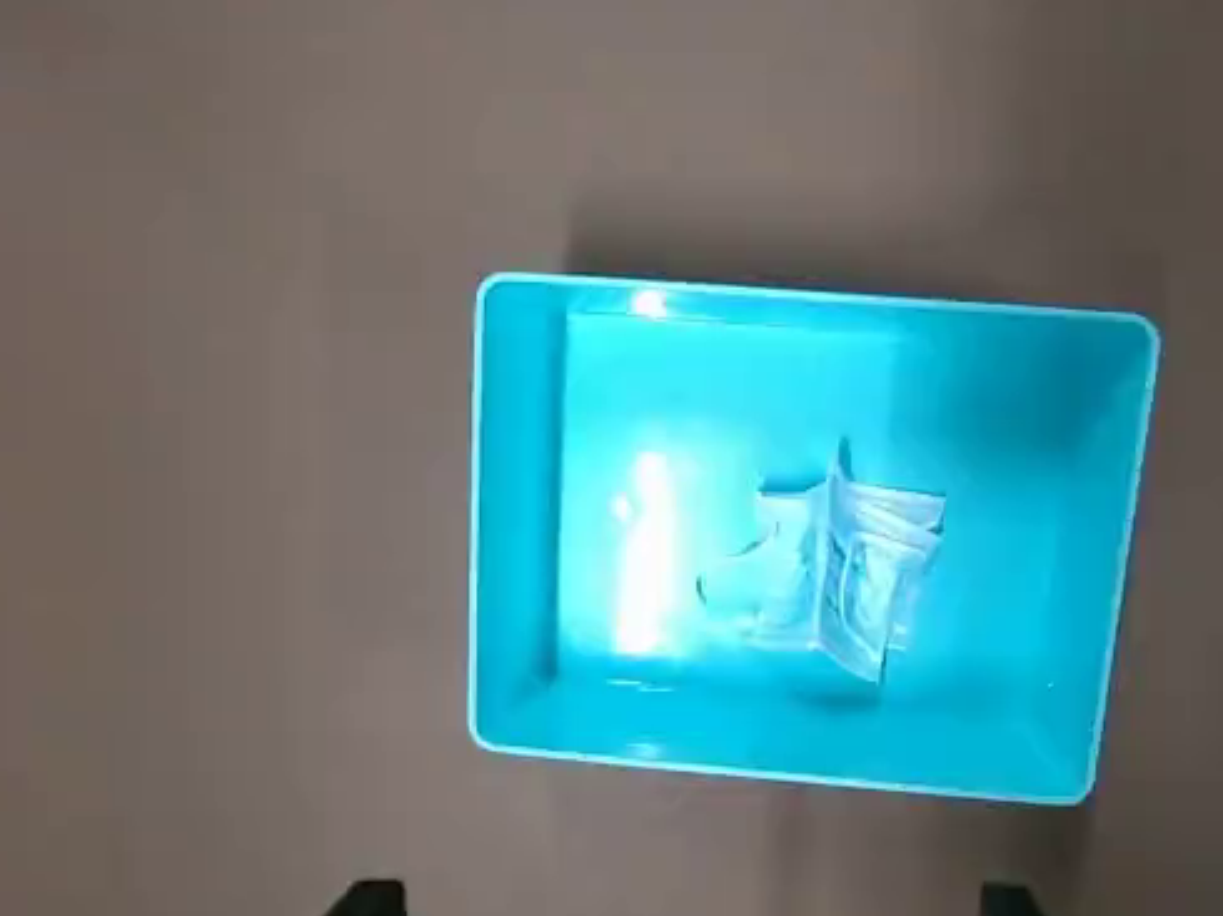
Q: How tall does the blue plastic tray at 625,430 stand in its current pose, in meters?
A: 0.088 m
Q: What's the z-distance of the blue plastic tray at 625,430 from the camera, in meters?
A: 0.573 m
